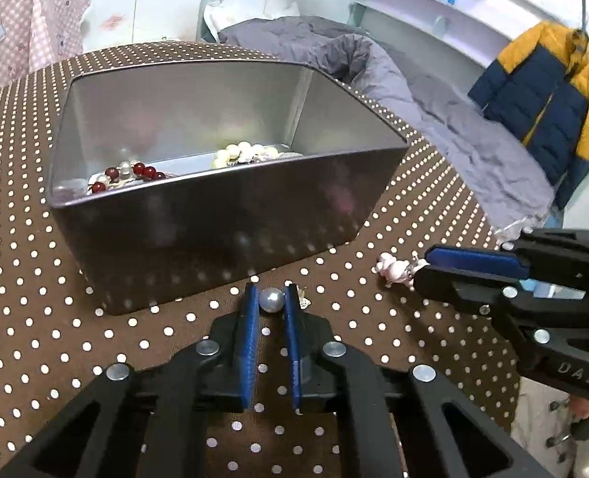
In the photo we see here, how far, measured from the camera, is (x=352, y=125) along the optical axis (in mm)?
147

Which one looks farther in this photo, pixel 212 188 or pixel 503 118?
pixel 503 118

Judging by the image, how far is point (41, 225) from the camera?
0.11 metres

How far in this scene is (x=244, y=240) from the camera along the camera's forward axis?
0.11 metres

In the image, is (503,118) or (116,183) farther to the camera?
(503,118)

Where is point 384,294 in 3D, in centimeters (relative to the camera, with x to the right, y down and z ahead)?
(4.8, 3.0, 14.9)

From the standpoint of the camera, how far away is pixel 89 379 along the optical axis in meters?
0.08

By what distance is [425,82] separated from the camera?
1.07 meters

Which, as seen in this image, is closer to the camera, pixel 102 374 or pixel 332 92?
pixel 102 374

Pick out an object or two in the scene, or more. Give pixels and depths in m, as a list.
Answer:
- tin [222,231]: 0.096 m

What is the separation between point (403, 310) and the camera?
0.476ft

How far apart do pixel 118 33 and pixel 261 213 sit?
63.27 inches

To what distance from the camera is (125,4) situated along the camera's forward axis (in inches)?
35.12

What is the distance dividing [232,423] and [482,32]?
1.84 metres

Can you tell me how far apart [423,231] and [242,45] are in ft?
4.14

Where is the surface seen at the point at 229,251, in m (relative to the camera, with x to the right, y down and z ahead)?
(-0.024, 0.005, 0.107)

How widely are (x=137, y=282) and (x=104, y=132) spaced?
0.09m

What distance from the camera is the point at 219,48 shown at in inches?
12.42
